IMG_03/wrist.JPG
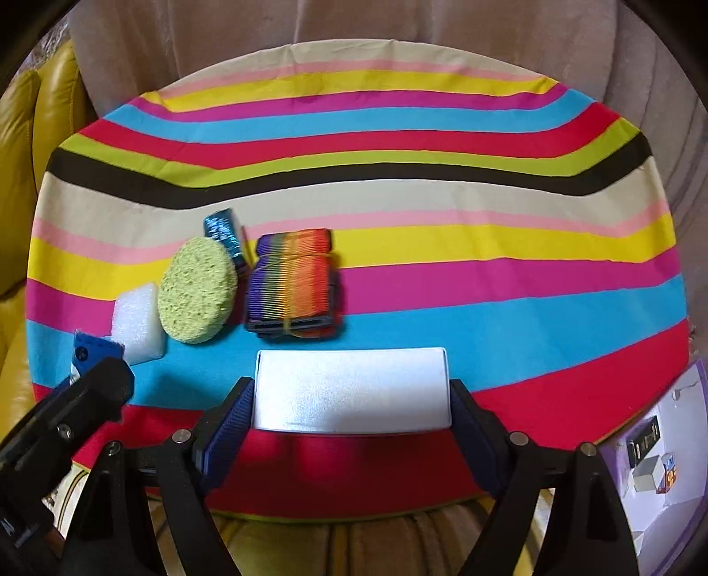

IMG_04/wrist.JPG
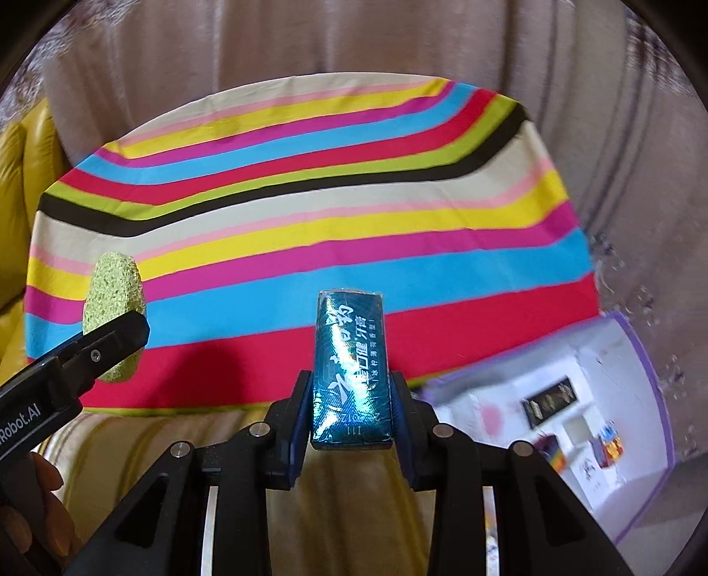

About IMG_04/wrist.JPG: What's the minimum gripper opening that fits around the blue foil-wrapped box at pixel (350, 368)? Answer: Around 3.1cm, I'd say.
